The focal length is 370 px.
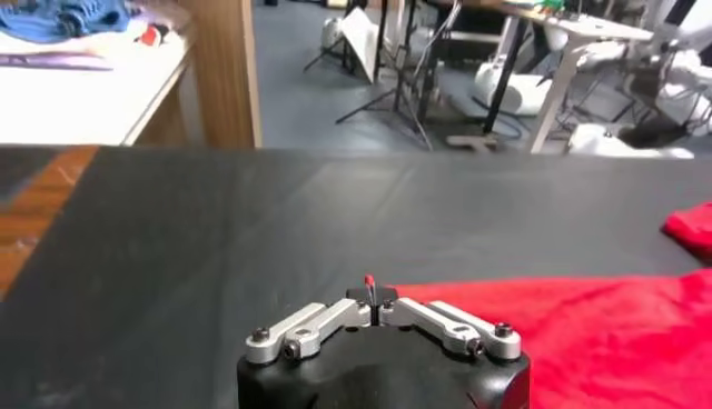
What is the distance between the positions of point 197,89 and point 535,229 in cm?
84.6

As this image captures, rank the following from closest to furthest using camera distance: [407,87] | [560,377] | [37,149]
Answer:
[560,377] → [37,149] → [407,87]

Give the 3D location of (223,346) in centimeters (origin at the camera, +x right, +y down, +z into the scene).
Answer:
(-8.1, 8.5, 22.1)

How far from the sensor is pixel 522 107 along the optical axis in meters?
2.602

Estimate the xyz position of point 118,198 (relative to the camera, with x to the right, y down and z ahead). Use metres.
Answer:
(-0.207, -0.006, 0.315)

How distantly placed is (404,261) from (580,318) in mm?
130

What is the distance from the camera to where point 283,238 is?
29.9 centimetres

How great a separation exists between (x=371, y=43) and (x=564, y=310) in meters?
3.108

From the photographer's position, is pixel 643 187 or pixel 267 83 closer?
pixel 643 187

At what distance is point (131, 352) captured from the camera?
211mm

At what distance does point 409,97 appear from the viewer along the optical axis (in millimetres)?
2505

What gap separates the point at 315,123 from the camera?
229.5 cm

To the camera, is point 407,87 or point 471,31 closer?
point 407,87

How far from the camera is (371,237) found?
0.311 meters

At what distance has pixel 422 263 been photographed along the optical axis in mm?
293

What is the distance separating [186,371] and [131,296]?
7.2 cm

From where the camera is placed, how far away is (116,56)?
0.560 metres

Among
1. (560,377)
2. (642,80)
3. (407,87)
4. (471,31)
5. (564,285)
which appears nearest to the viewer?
(560,377)

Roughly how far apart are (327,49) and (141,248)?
3.288 m

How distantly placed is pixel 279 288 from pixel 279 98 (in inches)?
98.14

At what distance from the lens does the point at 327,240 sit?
0.990 ft

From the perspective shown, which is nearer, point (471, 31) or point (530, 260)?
point (530, 260)

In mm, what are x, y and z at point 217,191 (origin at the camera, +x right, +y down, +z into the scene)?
(-128, -13, 337)
